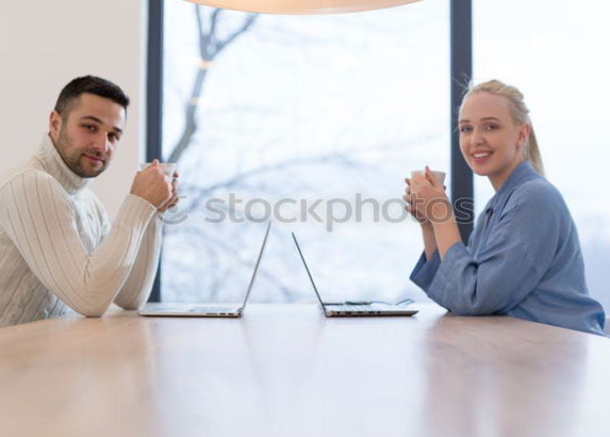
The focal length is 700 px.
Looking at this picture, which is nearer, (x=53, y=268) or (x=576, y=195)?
(x=53, y=268)

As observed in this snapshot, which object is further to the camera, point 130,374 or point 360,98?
point 360,98

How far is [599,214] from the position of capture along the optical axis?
3588 millimetres

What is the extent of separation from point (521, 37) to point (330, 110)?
1056mm

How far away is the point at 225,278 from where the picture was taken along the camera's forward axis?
350 cm

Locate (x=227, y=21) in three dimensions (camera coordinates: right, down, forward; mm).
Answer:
(-388, -981, 3510)

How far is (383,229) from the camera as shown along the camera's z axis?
3.52m

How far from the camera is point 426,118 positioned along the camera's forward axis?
3.48 m

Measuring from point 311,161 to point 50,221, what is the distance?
1999mm

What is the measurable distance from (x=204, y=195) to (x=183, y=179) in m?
0.13

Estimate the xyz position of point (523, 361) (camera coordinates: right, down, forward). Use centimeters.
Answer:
(27, 18, 87)

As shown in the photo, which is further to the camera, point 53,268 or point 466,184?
point 466,184

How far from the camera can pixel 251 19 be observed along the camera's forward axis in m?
3.52

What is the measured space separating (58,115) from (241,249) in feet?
5.31

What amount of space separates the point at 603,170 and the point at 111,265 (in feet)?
9.31

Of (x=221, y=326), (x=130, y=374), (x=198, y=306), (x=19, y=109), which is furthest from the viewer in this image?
(x=19, y=109)

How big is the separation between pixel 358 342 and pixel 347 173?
7.96 feet

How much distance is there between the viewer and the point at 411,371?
2.64 ft

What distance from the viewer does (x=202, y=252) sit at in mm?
3485

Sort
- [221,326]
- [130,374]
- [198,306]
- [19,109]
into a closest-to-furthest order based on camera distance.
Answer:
1. [130,374]
2. [221,326]
3. [198,306]
4. [19,109]

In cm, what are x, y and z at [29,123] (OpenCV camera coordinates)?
(-125, -43, 322)

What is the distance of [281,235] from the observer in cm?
351

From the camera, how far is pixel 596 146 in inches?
141
